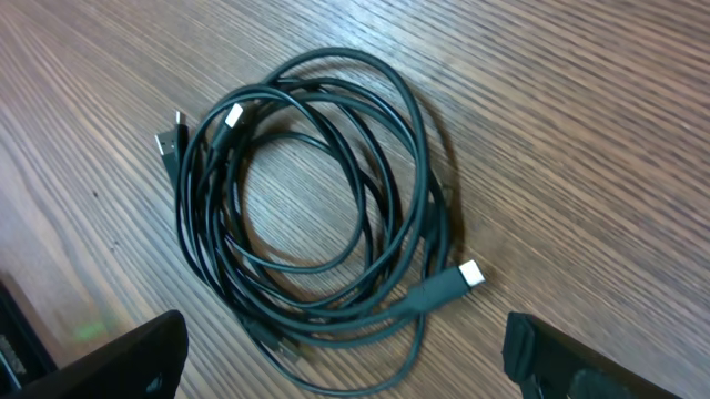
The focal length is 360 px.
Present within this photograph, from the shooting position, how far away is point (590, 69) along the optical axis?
0.418 ft

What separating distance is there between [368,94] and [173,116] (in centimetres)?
13.6

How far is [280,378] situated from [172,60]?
200 mm

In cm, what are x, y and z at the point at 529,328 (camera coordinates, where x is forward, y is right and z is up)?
(8.5, 4.3, -3.1)

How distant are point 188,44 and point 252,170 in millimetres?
89

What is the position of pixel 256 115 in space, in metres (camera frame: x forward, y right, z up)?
(0.188, -0.049, 0.043)

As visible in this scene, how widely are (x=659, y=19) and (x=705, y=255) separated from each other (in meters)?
0.079

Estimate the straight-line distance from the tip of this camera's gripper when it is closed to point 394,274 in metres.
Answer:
0.060

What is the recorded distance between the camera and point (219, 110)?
18.8 centimetres

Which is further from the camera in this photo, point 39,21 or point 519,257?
point 39,21

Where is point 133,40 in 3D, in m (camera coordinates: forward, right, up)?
(0.236, -0.144, 0.105)

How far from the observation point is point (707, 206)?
0.381ft

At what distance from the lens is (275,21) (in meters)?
0.186

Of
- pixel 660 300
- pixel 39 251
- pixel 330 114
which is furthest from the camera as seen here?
pixel 39 251

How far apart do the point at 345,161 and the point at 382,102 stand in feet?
0.100

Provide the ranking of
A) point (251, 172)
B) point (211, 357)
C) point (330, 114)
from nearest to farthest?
point (330, 114)
point (251, 172)
point (211, 357)

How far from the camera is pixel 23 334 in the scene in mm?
318

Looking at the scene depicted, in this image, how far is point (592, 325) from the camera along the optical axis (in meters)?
0.132

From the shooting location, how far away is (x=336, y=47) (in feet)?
0.561

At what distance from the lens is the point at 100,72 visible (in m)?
0.255

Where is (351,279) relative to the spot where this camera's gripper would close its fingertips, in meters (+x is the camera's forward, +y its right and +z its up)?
(0.081, 0.000, -0.005)

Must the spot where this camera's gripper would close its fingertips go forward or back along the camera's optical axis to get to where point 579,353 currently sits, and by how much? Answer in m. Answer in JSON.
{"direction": "back", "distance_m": 0.025}

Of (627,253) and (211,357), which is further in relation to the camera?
(211,357)

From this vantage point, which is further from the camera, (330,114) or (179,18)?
(179,18)

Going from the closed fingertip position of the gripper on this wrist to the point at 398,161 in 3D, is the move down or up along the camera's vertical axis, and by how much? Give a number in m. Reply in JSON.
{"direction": "up", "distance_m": 0.052}

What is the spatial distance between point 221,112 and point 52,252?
232 mm

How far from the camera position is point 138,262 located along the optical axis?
24.9cm
